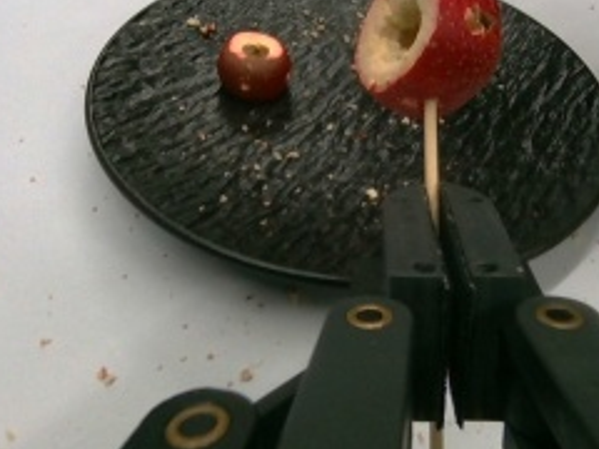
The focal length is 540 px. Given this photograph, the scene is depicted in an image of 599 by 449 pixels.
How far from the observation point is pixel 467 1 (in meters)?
0.080

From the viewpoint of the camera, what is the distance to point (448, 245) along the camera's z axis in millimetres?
88

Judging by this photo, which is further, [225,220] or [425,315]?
[225,220]

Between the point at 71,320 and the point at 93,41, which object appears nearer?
the point at 71,320

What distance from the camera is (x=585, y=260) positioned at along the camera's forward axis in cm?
18.6

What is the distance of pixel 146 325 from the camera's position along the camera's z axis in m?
0.172

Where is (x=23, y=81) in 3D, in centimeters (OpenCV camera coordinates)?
(-11.8, -6.3, 25.0)

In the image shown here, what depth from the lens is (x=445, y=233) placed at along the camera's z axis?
0.296 ft

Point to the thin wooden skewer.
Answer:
(428, 150)

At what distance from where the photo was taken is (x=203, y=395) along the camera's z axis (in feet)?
0.212

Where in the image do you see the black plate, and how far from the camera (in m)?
(160, 168), 0.188 m

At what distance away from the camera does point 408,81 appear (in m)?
0.090

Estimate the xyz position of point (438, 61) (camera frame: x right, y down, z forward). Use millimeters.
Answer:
(22, -26, 84)

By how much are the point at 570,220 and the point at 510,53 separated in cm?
11.2

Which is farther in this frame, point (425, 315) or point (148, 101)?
point (148, 101)

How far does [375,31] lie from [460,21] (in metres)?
0.020

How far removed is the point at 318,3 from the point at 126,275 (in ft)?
0.556

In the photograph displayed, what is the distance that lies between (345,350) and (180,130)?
0.521 feet

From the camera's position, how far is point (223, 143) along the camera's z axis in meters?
0.206
